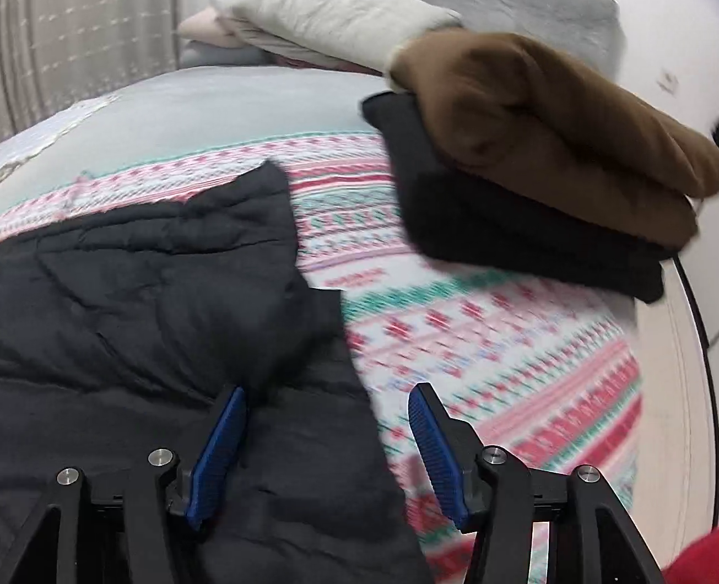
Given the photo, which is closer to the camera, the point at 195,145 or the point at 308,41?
the point at 195,145

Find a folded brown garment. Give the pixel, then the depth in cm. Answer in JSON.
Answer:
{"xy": [549, 125], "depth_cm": 16.9}

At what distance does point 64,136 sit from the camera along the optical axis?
1.689ft

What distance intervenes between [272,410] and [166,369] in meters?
0.05

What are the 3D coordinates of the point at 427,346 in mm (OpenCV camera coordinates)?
(40, 32, 196)

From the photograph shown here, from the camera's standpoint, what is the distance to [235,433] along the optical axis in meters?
0.10

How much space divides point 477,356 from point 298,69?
1189mm

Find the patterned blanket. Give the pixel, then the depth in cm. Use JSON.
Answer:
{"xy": [494, 334], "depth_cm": 20.9}

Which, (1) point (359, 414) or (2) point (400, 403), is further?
(2) point (400, 403)

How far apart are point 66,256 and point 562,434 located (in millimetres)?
329

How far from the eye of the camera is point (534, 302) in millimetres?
236

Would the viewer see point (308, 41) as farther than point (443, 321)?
Yes

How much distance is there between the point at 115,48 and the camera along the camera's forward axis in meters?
1.37

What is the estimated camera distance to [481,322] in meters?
0.22

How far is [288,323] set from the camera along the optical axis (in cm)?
13.6

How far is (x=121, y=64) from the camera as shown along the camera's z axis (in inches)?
58.49

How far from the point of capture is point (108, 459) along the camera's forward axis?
0.10 m

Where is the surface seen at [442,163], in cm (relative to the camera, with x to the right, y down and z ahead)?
(5.4, -8.1, 20.3)

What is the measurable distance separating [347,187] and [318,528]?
0.30 metres
